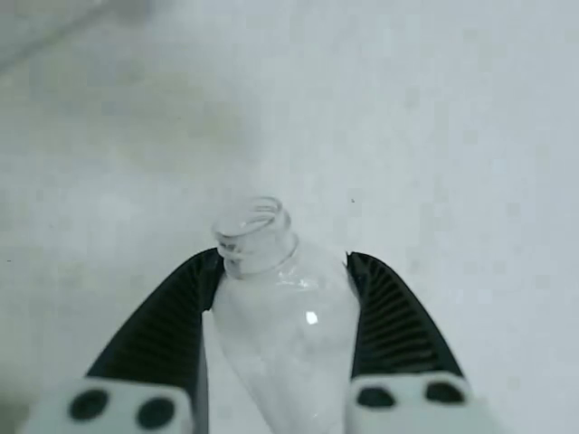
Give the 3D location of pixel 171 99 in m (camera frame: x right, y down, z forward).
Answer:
(-0.055, -0.052, 0.178)

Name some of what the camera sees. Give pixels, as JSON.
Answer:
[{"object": "clear bottle", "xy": [281, 316]}]

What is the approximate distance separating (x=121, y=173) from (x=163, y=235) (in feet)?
0.11

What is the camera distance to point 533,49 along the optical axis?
0.612 feet

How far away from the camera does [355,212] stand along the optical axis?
19.7cm

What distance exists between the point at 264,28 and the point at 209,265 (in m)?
0.11

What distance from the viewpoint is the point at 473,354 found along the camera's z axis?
0.22 meters

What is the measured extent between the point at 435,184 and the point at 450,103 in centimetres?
3.8

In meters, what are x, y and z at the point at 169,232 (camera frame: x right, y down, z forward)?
(-0.060, 0.007, 0.193)

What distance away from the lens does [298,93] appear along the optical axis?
18.2 cm

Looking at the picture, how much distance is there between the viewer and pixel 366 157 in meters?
0.19

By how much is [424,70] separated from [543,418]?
0.21 m

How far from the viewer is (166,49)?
6.81 inches

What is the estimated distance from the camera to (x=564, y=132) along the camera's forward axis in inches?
7.77

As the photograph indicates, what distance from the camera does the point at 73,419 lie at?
6.8 centimetres
